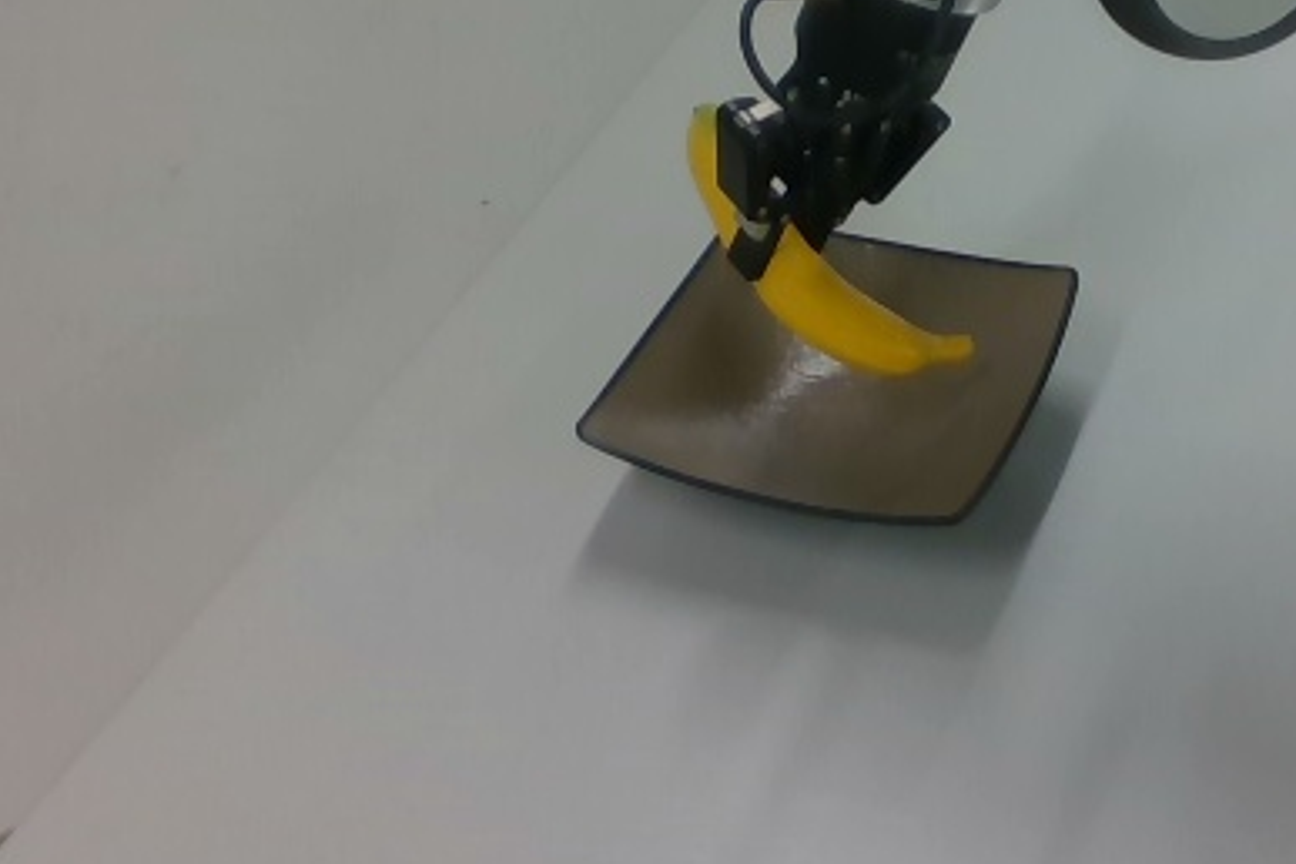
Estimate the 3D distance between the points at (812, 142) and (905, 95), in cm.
5.5
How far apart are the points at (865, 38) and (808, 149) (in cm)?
7.3
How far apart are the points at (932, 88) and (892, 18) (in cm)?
5.0
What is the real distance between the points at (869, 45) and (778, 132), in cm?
7.7
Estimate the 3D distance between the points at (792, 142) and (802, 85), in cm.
3.3
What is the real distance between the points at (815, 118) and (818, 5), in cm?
5.5
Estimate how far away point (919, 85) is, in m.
0.920
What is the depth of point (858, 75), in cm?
91.0
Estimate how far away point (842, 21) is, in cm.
90.3
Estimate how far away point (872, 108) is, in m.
0.958
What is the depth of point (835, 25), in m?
0.906
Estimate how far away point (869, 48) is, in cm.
90.2
